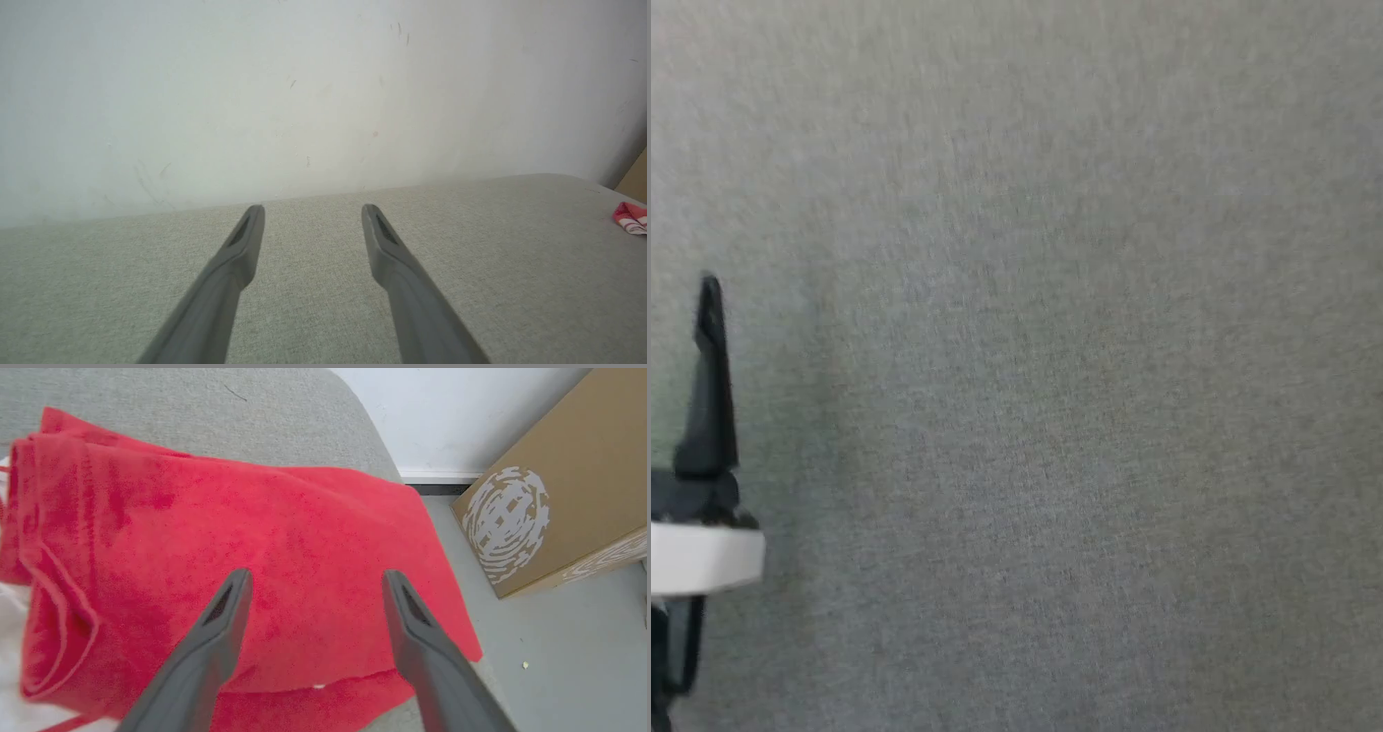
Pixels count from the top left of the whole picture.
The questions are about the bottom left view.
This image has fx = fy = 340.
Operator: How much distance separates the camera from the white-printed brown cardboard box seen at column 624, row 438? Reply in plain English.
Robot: The camera sees the white-printed brown cardboard box seen at column 624, row 438 at a depth of 0.451 m.
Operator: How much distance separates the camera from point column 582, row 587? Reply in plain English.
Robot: The camera sees point column 582, row 587 at a depth of 0.757 m.
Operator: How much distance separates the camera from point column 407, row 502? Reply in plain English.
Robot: The camera sees point column 407, row 502 at a depth of 0.205 m.
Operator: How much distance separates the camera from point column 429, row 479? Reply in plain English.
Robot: The camera sees point column 429, row 479 at a depth of 0.716 m.
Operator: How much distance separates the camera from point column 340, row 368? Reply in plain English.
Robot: The camera sees point column 340, row 368 at a depth of 0.457 m.
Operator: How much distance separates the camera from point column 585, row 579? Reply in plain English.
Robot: The camera sees point column 585, row 579 at a depth of 0.770 m.
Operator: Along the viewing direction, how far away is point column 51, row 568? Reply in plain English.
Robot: Point column 51, row 568 sits 0.110 m from the camera.
